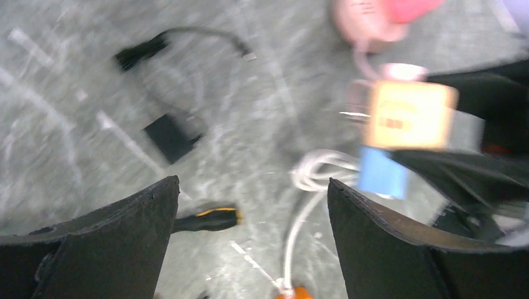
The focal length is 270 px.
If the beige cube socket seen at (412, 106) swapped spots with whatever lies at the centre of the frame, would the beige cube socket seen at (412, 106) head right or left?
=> Left.
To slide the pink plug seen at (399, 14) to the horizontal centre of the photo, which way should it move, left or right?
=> Left.
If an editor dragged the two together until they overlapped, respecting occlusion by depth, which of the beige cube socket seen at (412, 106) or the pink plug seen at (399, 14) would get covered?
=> The pink plug.
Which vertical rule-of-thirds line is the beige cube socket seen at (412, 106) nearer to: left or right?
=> Right.
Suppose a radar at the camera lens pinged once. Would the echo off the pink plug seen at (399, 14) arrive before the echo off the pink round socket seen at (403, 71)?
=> No.
